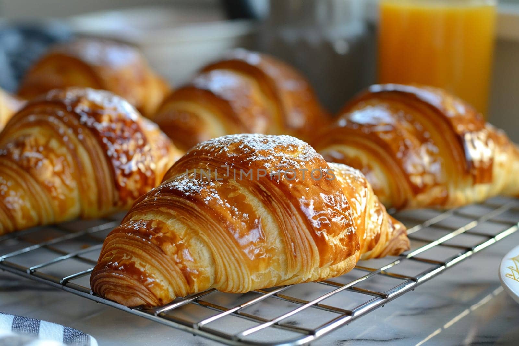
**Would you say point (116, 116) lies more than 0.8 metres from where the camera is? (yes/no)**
no

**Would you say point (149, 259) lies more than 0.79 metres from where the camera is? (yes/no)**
no

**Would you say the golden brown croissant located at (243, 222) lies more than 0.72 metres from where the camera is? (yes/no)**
no

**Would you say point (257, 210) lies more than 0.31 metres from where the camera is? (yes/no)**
yes

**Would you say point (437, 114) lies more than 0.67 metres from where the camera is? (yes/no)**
no

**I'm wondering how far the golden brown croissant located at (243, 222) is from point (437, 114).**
It comes to 0.169 metres.

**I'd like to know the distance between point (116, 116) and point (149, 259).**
Best guess: 0.139 metres.

